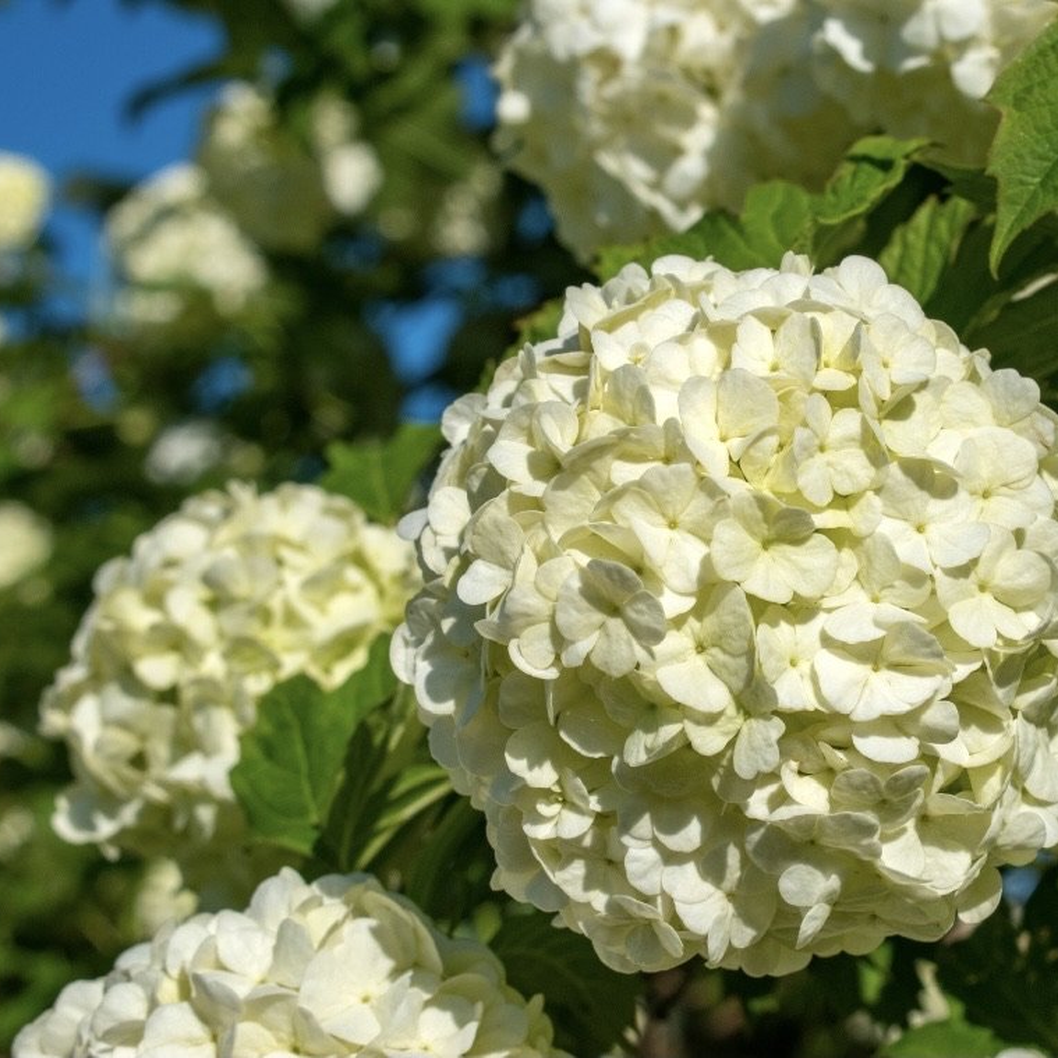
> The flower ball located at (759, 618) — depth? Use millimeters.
272 millimeters.
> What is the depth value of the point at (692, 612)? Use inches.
10.7 inches.
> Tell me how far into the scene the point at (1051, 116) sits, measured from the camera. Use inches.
11.7 inches.
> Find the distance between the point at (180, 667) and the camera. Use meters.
0.368 meters.
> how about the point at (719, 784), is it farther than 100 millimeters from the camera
Yes.
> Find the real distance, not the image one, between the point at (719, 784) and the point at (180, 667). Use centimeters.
12.3 centimeters.
